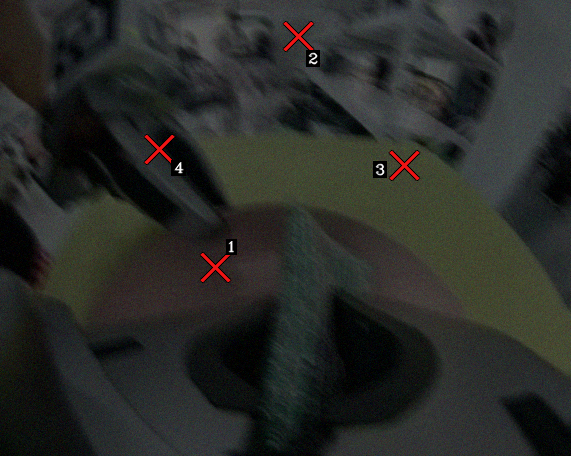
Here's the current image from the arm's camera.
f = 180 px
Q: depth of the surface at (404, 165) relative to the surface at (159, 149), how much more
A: 16.8 cm
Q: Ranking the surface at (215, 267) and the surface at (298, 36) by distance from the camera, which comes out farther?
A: the surface at (298, 36)
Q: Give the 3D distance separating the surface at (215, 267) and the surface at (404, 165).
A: 32.6 cm
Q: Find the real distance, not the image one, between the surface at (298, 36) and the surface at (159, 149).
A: 533.5 cm
